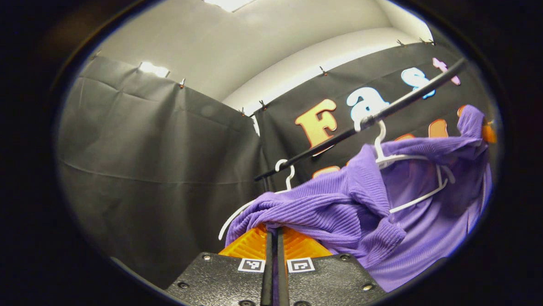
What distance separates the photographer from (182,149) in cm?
55.8

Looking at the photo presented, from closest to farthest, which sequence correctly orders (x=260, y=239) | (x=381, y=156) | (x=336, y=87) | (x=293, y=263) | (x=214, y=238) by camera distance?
(x=293, y=263) < (x=260, y=239) < (x=381, y=156) < (x=214, y=238) < (x=336, y=87)

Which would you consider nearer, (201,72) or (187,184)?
(187,184)

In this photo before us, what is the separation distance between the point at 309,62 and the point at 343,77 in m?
0.90

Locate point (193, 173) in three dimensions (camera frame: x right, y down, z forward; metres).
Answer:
(-0.330, 0.099, 0.557)

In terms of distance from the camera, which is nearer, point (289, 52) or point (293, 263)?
point (293, 263)

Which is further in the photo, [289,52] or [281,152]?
[289,52]

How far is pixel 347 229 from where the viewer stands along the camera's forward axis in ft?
0.30

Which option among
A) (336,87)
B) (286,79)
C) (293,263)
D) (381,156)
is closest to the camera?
(293,263)

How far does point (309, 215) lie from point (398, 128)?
82.0 cm

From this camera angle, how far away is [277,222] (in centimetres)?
11.1

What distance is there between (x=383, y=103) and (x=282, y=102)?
703mm

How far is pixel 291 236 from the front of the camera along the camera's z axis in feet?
0.33

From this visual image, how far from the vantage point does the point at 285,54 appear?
1.81 m

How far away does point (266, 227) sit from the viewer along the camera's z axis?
0.365ft

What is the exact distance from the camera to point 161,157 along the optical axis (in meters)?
0.46

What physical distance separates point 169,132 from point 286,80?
4.894 ft

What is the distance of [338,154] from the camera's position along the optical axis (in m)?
0.71

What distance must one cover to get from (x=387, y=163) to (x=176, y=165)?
647 mm

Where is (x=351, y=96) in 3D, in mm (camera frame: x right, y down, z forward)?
(459, -371, 694)

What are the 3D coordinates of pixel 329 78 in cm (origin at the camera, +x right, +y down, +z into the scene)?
(38.5, -57.2, 81.6)

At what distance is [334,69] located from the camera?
0.81 metres

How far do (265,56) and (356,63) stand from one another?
1.61m
